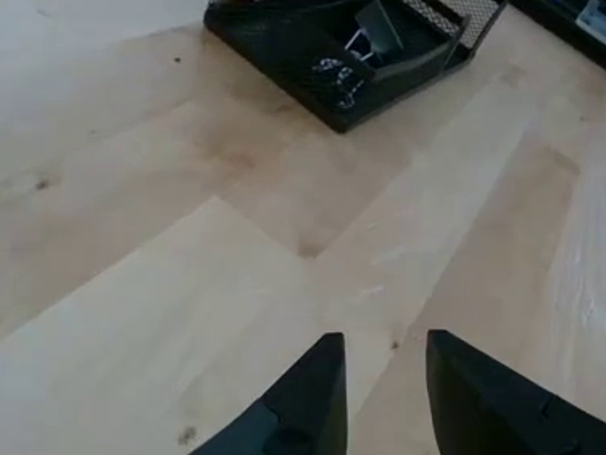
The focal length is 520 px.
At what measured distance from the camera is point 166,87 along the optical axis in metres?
0.25

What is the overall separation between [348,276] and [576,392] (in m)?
0.11

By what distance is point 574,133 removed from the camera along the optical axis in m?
0.41

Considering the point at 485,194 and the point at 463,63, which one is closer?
the point at 485,194

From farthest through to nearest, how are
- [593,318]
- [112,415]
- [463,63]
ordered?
[463,63]
[593,318]
[112,415]

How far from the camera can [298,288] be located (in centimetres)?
19.7

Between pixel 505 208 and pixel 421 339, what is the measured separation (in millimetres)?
125

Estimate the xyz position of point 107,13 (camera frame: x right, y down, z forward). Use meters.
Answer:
(-0.098, -0.107, 0.272)

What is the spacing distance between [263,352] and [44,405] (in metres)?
0.07

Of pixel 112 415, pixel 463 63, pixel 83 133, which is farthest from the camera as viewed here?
pixel 463 63

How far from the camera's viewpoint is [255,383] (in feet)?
0.54

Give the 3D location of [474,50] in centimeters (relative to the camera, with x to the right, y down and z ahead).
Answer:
(13.1, -13.4, 39.6)

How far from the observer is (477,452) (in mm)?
74

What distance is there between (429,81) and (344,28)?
74mm

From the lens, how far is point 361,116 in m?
0.29

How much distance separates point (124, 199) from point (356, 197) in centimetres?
10.5

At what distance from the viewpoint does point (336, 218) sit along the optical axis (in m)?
0.23

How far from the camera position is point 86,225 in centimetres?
18.2

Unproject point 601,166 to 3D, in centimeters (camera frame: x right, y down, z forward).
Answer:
(22.7, -4.6, 38.4)

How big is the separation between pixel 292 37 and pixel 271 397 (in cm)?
23.9

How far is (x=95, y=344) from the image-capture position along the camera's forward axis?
15.5 cm

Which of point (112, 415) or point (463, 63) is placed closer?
point (112, 415)
